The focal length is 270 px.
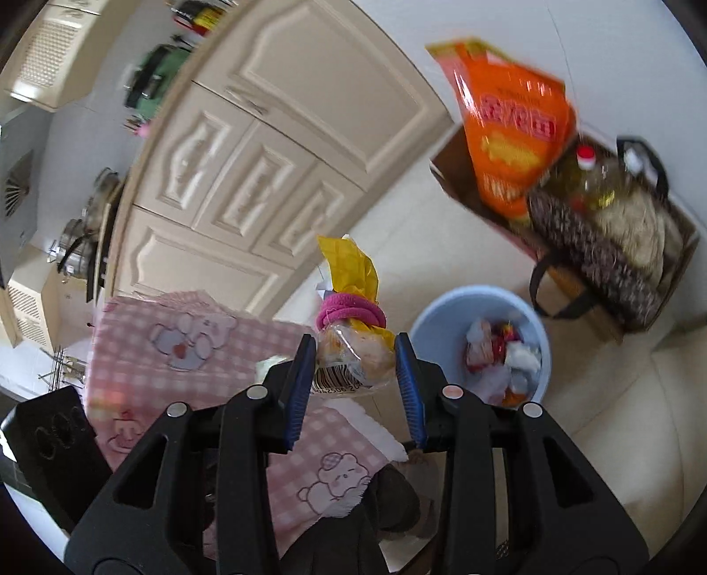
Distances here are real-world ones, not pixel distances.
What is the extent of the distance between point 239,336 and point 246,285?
2.366 feet

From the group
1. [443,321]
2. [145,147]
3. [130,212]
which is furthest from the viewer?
[130,212]

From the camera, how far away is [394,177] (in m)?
0.92

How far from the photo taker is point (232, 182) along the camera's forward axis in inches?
28.24

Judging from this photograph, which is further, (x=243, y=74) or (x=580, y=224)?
(x=243, y=74)

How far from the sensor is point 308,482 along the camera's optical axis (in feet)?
0.69

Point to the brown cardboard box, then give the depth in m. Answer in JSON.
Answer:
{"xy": [455, 177], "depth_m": 0.653}

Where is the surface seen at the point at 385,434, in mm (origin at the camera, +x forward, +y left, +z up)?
(293, -36, -199)

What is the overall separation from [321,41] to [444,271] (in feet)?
2.36

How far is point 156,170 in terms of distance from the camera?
581 mm

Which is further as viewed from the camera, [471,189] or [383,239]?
[383,239]

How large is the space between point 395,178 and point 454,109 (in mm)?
329

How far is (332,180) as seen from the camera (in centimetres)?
84.6

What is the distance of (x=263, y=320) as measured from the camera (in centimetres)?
39.4

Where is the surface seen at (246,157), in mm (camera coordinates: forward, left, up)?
(681, 309, 325)

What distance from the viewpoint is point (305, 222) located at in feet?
3.03

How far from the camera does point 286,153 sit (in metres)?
0.72

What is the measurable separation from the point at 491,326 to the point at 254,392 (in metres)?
0.56
